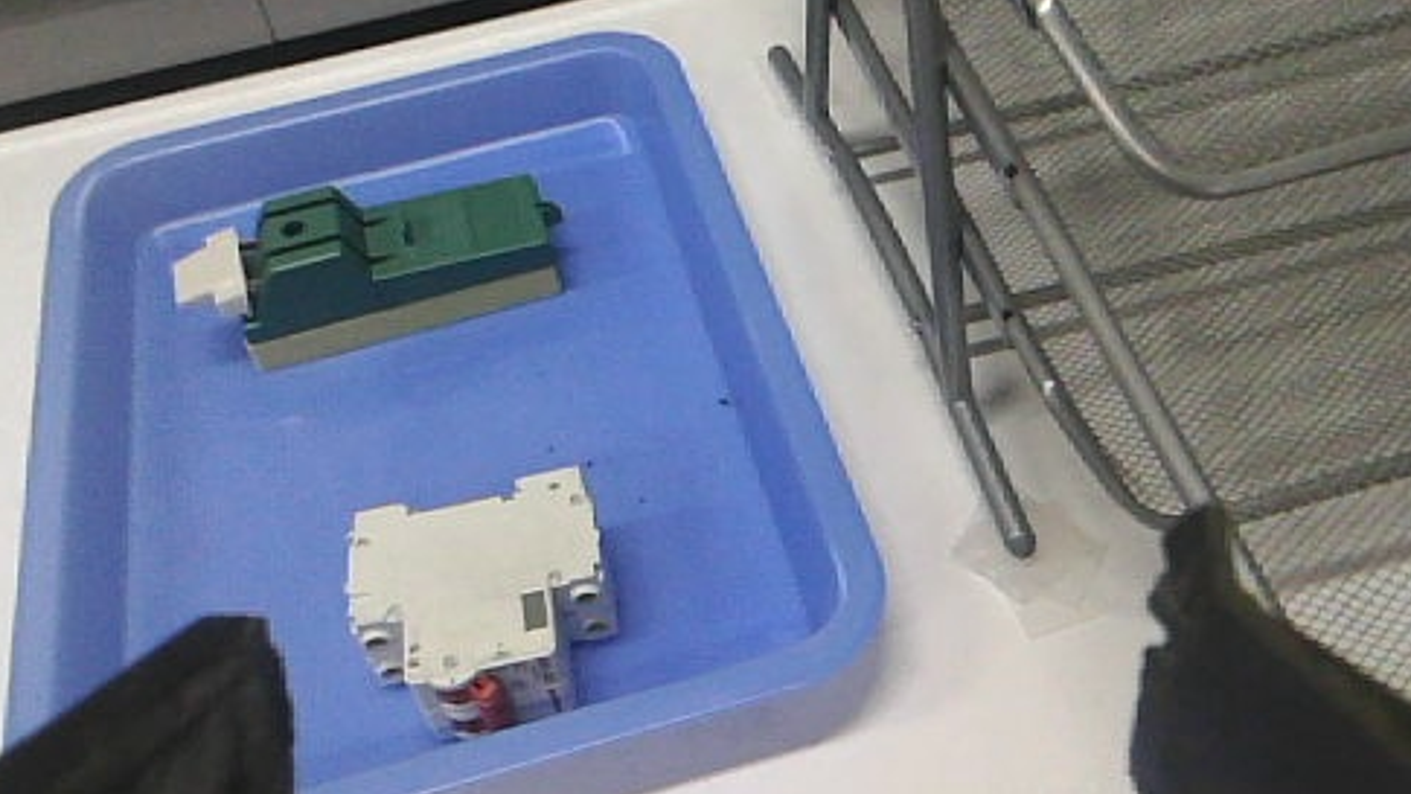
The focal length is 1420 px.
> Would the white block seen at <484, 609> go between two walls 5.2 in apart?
yes
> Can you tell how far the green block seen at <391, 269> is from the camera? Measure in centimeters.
52.5
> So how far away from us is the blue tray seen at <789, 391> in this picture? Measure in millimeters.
470
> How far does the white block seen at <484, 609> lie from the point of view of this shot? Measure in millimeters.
416
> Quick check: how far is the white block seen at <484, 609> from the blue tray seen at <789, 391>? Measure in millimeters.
124
